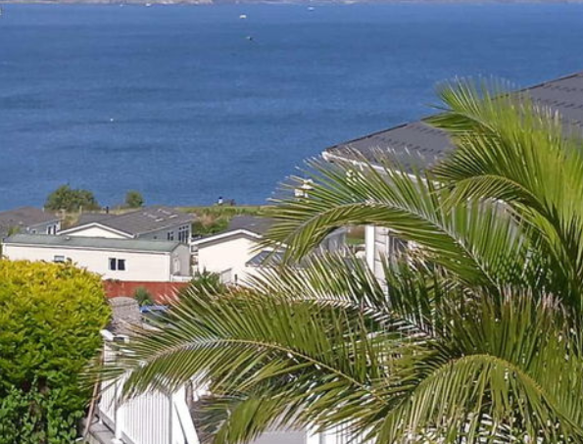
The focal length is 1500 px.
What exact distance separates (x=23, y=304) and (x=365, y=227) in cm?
246

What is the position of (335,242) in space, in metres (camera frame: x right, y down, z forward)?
(0.27, 0.13, 9.38)

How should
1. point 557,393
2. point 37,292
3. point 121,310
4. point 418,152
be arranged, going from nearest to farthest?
point 557,393, point 418,152, point 37,292, point 121,310

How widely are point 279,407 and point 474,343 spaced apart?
0.63 metres

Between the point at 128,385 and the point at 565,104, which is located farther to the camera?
the point at 565,104

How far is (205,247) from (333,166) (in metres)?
39.5

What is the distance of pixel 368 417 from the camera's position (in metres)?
4.46

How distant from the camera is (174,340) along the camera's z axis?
4.66 metres

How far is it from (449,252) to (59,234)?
4342 cm

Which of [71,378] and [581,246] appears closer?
[581,246]

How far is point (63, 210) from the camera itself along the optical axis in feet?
207

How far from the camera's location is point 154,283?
3476cm

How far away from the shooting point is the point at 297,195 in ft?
16.6

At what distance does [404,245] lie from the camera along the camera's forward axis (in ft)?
26.5

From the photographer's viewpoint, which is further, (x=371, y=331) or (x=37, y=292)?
(x=37, y=292)

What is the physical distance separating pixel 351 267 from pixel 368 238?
3664mm

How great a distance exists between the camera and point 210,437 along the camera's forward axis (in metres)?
6.04

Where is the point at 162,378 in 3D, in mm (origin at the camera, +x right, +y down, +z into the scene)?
(-403, 489, 4675)

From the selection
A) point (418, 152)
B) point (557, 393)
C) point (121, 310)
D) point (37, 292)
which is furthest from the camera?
point (121, 310)

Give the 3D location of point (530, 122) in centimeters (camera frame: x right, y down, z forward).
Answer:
(79, -33, 499)

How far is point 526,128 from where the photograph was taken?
4.92 m

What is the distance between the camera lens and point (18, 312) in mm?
9926

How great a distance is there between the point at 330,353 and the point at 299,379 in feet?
0.45
